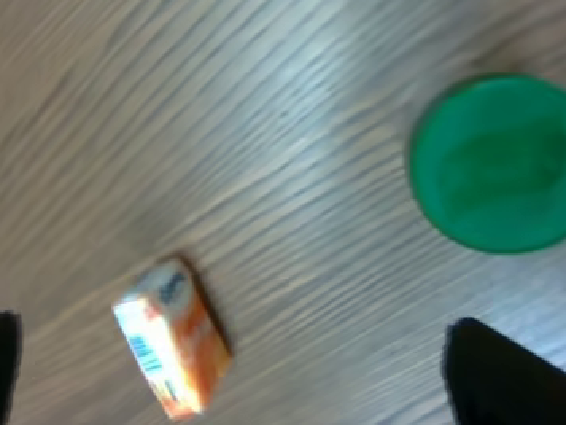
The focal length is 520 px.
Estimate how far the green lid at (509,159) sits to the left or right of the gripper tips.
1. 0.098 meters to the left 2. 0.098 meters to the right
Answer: 2
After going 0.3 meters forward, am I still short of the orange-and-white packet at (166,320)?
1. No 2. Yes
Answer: 1
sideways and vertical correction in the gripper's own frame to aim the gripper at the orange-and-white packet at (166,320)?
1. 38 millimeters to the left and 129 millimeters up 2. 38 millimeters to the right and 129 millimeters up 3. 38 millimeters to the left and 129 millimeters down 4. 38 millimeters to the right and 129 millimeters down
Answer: 3
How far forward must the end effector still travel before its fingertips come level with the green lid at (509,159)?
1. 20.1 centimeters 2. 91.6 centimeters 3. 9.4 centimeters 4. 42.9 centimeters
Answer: 3
